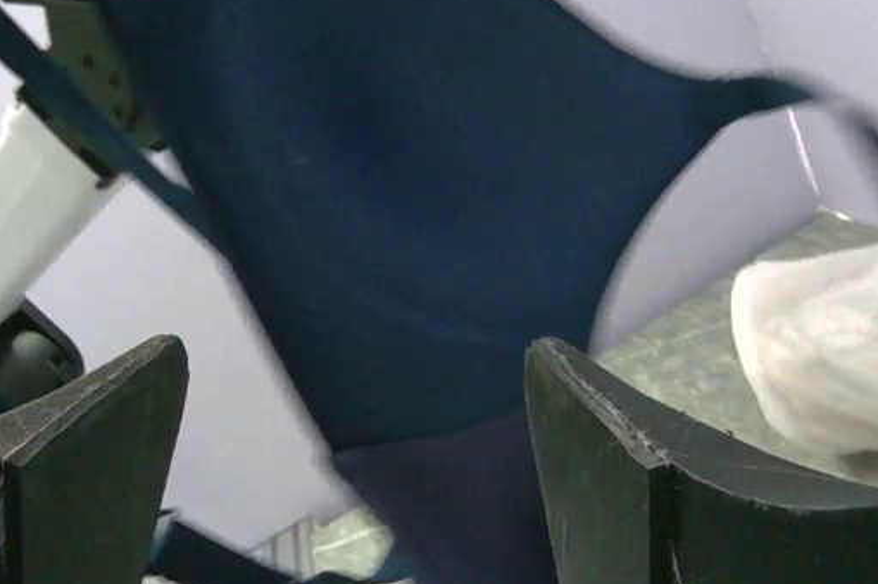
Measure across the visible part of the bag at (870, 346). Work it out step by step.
Physical size ≈ 14.8 cm
Endpoints: (870, 247), (870, 450)
Apparent size = 450 - 247 = 203 px
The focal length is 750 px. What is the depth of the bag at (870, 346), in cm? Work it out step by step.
Depth = focal length · physical size / apparent size = 750 · 14.8 / 203 = 54.7 cm
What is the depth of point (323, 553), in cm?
81.5
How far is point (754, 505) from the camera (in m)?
0.059
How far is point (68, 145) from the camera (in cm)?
33.8
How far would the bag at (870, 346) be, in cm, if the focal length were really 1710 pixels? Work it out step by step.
Depth = focal length · physical size / apparent size = 1710 · 14.8 / 203 = 124.7 cm
